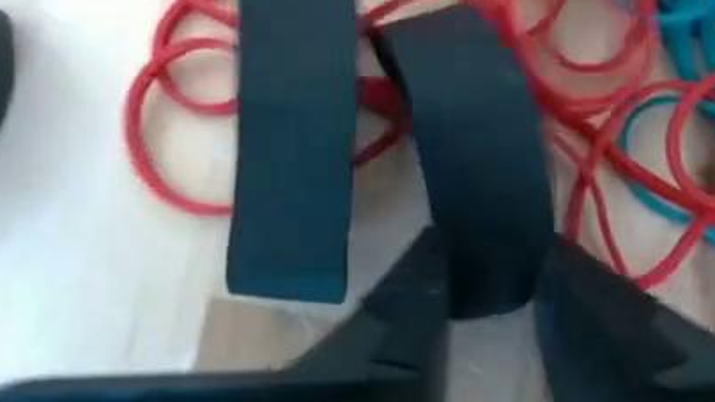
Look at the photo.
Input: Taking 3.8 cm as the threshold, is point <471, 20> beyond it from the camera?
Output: yes
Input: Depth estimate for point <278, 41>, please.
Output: 8.8 cm from the camera.
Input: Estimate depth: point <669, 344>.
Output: 6.2 cm, roughly.
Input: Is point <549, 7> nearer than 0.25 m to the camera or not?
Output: yes
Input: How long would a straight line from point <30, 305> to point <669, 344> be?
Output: Estimated: 10.5 cm.
